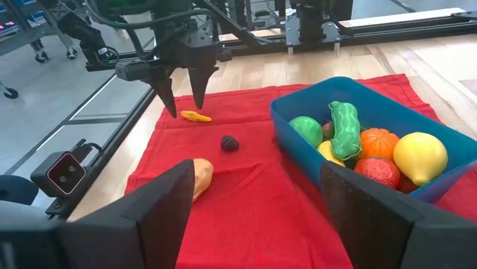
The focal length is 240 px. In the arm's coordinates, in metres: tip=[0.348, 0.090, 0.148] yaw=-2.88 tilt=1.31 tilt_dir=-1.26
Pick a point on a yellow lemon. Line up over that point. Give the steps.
Yellow lemon: pixel (419, 149)
Spot straight below the gripper: below the picture
Gap right in the picture ≈ 0.153 m
Gap up in the picture ≈ 0.103 m
Picture right, in the arm's axes = (cos(yaw), sin(yaw)) = (cos(-2.88), sin(-2.88)) = (-0.966, -0.259)
Picture up, in the arm's axes = (-sin(yaw), cos(yaw)) = (0.259, -0.966)
Move = gap right × picture right + gap up × picture up = 0.153 × (-0.966, -0.259) + 0.103 × (0.259, -0.966) = (-0.121, -0.139) m
New position = tip + move = (0.348, 0.090) + (-0.121, -0.139) = (0.227, -0.049) m
Length of the move = √((-0.121)² + (-0.139)²) = 0.184 m
Lined up before moving (within 0.02 m)? 0.184 ≥ 0.02, so no
